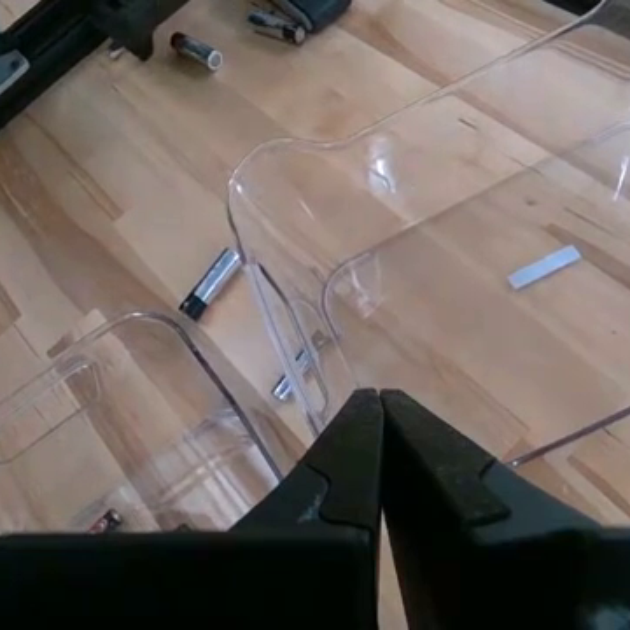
Input: If this photo were flipped left-to-right, on which side would the small battery @ x=186, y=44 appear, right or left?
Output: right
Input: Relative to the gripper in the camera image, which side does the small battery @ x=186, y=44 leave unoccupied, left or right?
Output: right
